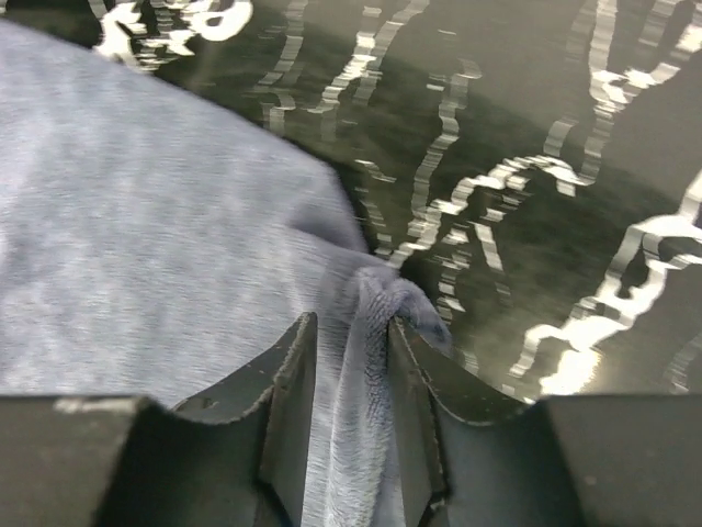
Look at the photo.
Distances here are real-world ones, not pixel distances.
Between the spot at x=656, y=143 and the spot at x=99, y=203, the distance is 21.7 cm.
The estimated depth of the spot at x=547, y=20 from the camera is 14.7 cm.
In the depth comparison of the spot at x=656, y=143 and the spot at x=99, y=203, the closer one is the spot at x=656, y=143.
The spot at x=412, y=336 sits 11.9 cm from the camera.
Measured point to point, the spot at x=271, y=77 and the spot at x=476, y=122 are 8.2 cm apart.
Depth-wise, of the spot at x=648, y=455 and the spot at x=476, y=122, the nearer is the spot at x=648, y=455.
